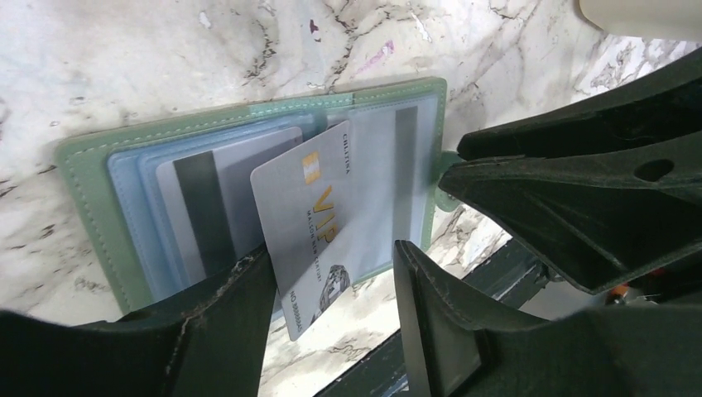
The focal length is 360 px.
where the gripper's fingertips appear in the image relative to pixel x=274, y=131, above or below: below
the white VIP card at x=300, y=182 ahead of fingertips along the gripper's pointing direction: 0.012m
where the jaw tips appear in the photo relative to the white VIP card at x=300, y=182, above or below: below
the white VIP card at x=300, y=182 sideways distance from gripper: 0.013m to the left
